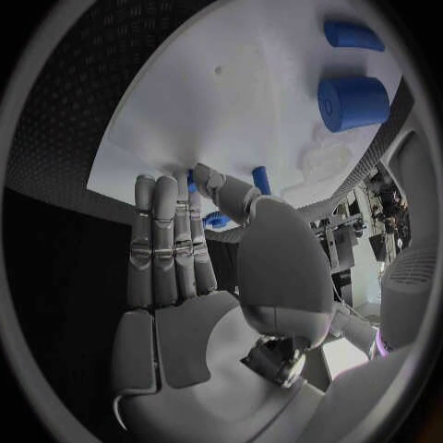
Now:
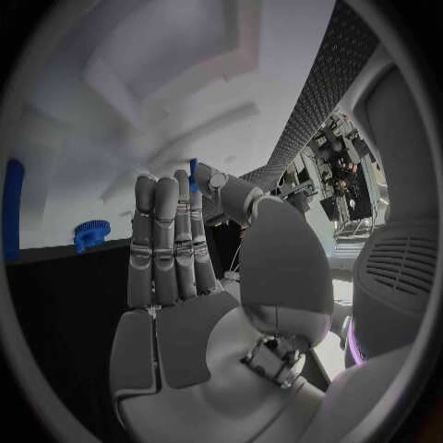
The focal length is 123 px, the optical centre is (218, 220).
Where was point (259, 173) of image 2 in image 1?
[323, 203]
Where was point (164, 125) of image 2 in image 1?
[303, 178]
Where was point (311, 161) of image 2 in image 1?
[362, 193]
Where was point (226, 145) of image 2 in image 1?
[318, 188]
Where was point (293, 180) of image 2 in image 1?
[343, 211]
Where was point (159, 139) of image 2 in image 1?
[297, 182]
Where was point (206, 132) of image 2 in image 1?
[314, 183]
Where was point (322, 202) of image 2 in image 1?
[371, 239]
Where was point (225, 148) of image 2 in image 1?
[317, 189]
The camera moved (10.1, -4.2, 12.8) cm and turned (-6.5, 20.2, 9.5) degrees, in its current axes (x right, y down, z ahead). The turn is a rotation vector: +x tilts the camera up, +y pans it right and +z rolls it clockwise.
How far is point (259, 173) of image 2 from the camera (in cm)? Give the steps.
Match in image 1: (323, 203)
Lens distortion: too large to triangulate
Estimated depth ≈ 29.1 cm
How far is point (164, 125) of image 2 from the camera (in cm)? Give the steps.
Match in image 1: (303, 178)
Lens distortion: too large to triangulate
Estimated depth ≈ 7.5 cm
